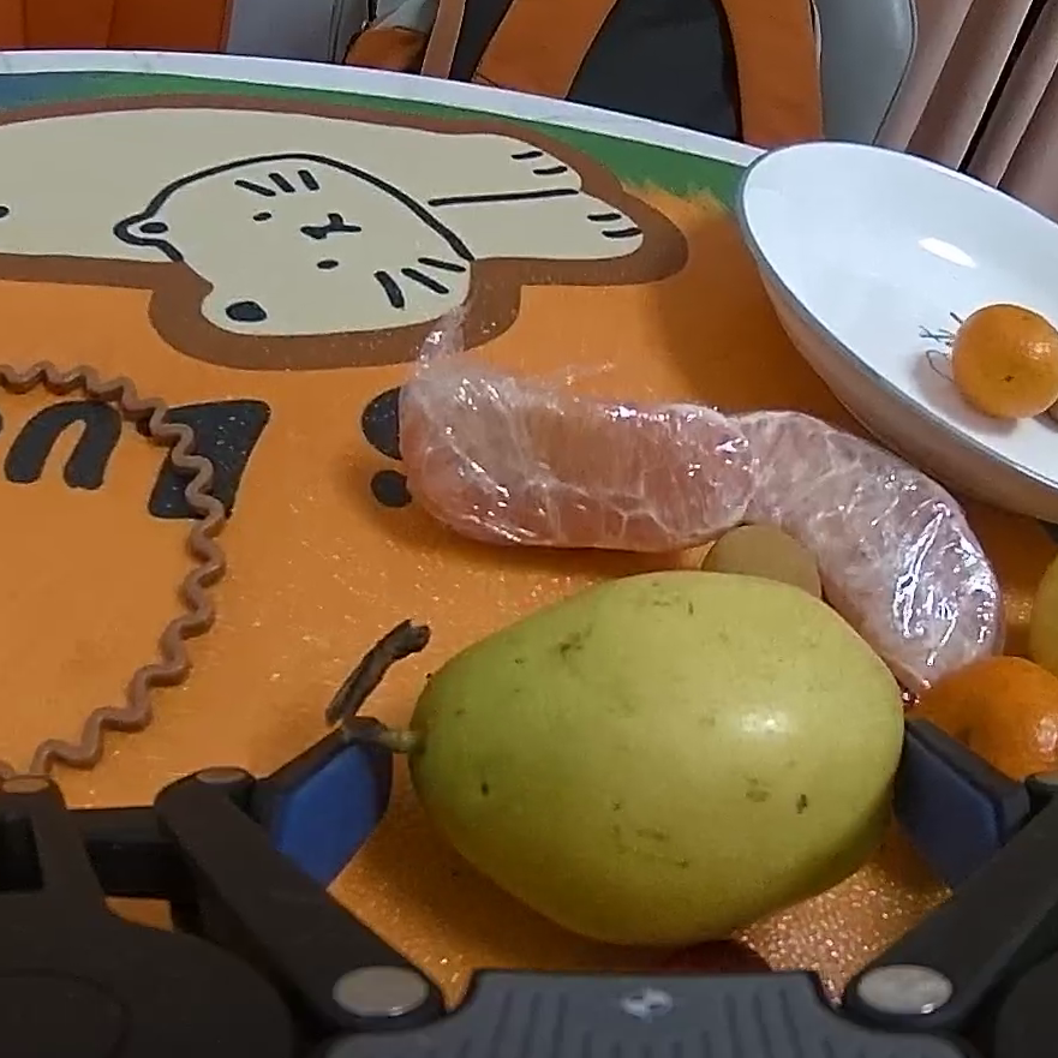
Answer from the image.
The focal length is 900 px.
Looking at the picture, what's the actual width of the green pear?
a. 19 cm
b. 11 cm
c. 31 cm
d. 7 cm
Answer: d
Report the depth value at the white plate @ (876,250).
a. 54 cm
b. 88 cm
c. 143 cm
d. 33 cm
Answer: d
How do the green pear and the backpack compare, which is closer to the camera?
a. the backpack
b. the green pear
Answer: b
